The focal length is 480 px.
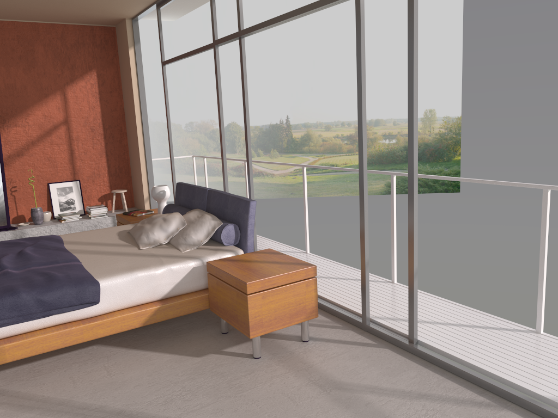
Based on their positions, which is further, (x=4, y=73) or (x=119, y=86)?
(x=119, y=86)

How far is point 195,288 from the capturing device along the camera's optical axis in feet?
12.2

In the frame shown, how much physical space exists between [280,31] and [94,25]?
1692 cm

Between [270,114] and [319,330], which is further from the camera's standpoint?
[270,114]

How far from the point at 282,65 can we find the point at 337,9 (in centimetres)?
359

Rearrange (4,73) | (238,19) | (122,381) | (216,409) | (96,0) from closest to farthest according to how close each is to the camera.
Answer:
(216,409), (122,381), (238,19), (96,0), (4,73)

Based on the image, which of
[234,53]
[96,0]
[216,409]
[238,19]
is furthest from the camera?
[234,53]

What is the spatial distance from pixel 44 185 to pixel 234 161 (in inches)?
684

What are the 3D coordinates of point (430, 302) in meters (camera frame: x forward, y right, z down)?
(3.88, 1.21, 0.76)

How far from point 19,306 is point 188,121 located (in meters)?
22.2

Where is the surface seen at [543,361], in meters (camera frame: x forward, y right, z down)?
(2.90, 1.59, 0.92)

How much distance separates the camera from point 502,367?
2866 millimetres

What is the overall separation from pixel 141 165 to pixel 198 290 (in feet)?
13.8

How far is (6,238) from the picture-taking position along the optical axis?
659 cm

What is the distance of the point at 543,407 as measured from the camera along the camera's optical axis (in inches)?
98.0

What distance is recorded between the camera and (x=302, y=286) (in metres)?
3.35

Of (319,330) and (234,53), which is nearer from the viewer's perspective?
(319,330)

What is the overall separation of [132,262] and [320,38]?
21212 millimetres

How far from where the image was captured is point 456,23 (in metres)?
22.1

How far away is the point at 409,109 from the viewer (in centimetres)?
299

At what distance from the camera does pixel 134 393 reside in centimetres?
292

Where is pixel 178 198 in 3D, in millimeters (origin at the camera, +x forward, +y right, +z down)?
(5281, -1099, -116)

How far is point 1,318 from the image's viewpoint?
298 centimetres
